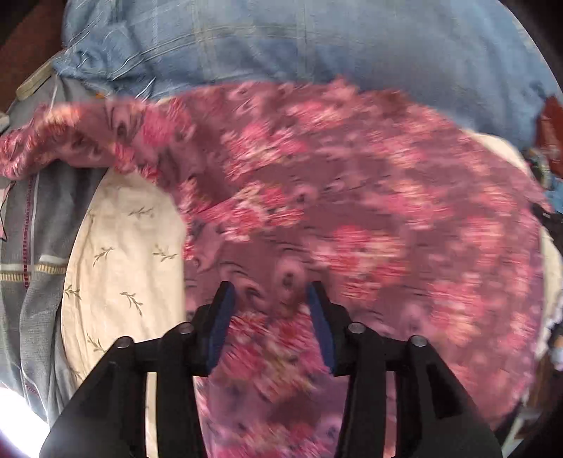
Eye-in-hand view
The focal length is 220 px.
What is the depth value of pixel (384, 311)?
11.0 centimetres.

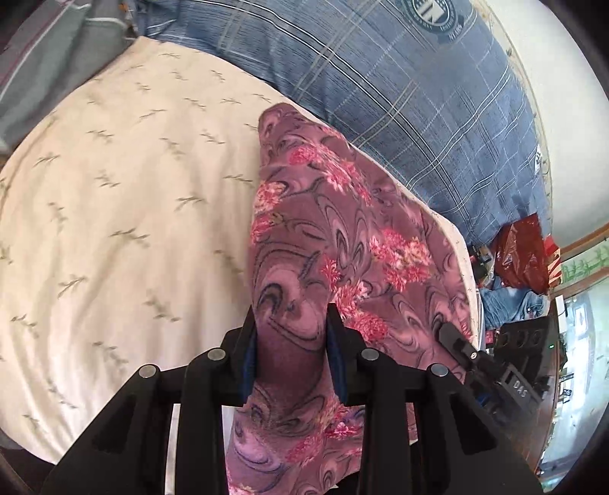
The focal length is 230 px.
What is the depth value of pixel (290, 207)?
11.8 centimetres.

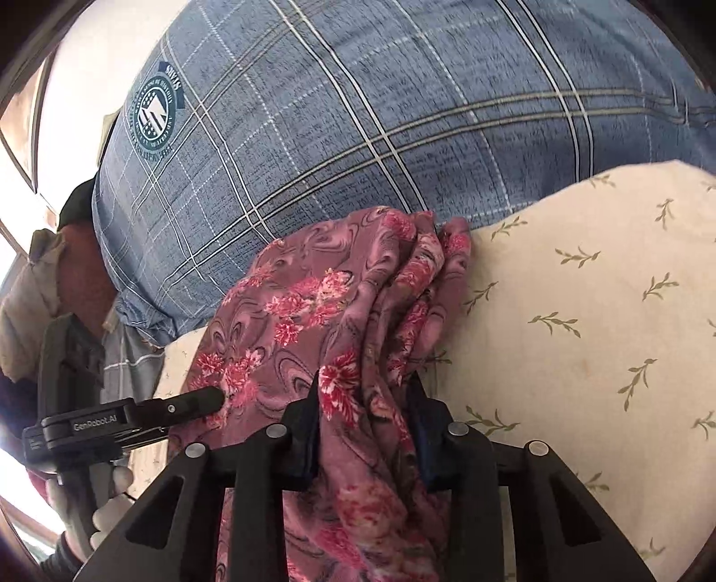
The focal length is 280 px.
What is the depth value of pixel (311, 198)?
23.7 centimetres.

